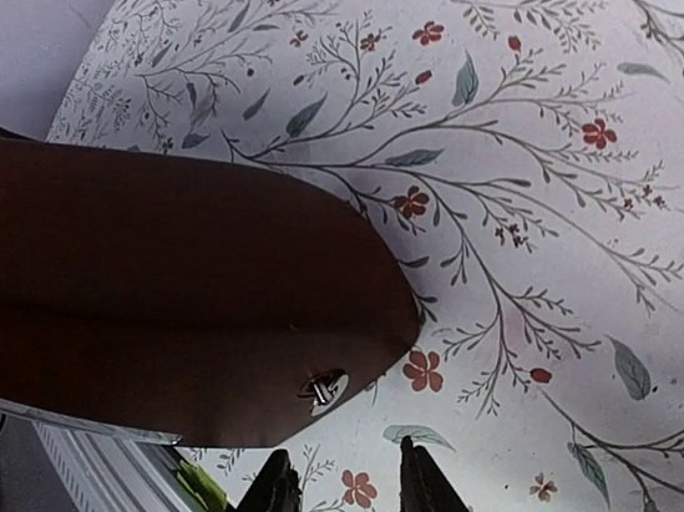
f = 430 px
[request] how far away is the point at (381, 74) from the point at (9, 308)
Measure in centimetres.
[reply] 19.9 cm
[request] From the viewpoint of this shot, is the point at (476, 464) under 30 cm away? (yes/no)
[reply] yes
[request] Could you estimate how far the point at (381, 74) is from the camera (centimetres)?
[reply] Approximately 21.1 cm.
